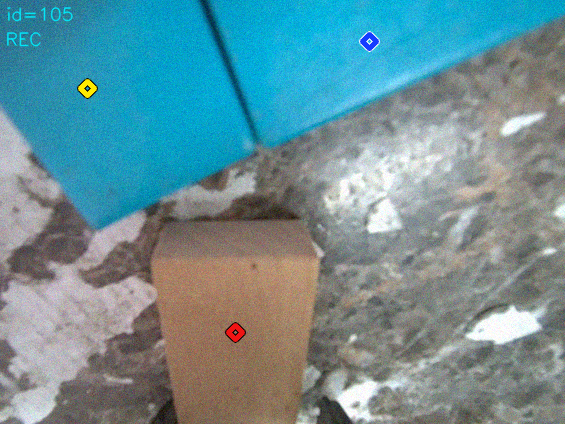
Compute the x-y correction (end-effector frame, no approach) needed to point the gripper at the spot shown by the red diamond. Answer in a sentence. That's 4 millimetres left and 44 millimetres up.
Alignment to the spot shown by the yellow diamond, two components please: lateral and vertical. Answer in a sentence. Shift 21 millimetres left and 87 millimetres up.
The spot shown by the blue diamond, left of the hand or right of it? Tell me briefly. Right, I think.
